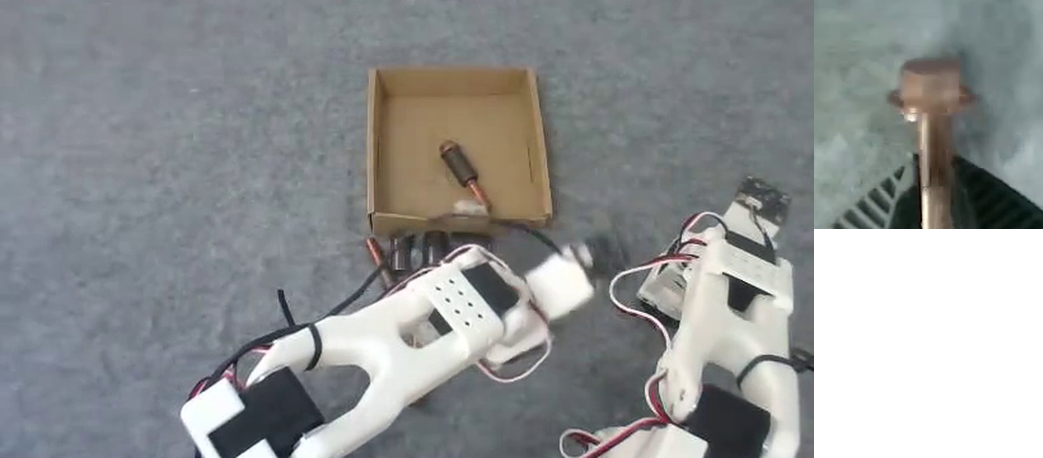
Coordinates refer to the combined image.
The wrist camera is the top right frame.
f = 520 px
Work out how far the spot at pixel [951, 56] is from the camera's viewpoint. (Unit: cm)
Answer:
roughly 12.0 centimetres
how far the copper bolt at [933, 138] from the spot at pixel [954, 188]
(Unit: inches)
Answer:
roughly 0.5 inches
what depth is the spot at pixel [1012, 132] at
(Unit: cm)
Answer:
roughly 12.2 centimetres
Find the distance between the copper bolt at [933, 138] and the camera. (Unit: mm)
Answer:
roughly 120 millimetres
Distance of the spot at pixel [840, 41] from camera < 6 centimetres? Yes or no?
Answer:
no
